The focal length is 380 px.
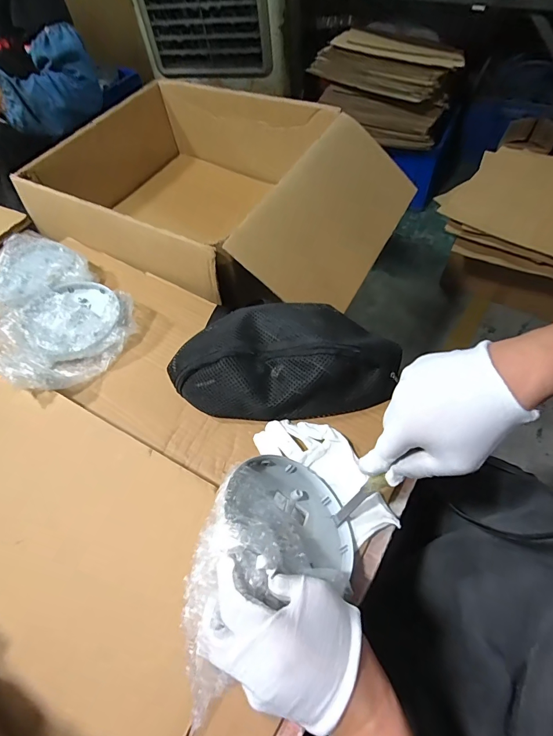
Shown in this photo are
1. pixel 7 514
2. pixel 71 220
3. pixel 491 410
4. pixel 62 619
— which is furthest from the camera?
pixel 71 220

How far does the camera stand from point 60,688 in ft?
1.04

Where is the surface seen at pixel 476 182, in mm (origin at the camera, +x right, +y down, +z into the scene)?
(621, -578, 1155)

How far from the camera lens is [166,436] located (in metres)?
0.46

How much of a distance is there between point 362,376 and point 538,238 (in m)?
1.10

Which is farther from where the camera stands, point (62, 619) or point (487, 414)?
point (62, 619)

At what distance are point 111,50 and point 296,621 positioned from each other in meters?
2.15

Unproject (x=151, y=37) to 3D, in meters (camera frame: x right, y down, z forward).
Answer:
(-0.472, -1.245, 1.422)

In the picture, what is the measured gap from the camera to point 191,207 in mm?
827

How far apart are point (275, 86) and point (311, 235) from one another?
1.09m

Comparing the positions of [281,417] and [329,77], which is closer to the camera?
[281,417]

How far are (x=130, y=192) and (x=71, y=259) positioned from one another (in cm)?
38.1

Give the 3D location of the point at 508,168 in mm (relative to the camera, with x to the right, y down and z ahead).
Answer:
(722, -621, 1157)

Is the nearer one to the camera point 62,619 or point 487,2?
point 62,619

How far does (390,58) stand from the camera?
1.25 m

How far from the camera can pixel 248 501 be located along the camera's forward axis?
32.2cm

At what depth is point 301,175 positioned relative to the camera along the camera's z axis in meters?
0.67

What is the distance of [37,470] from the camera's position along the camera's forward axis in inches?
16.78

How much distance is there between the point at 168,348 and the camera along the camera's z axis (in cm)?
52.9

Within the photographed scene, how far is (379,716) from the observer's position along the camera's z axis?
0.24 meters

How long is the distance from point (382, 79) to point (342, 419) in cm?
133.5

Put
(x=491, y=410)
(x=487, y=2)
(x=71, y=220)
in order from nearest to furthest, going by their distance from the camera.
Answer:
(x=491, y=410) → (x=71, y=220) → (x=487, y=2)

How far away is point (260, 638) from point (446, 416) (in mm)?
191
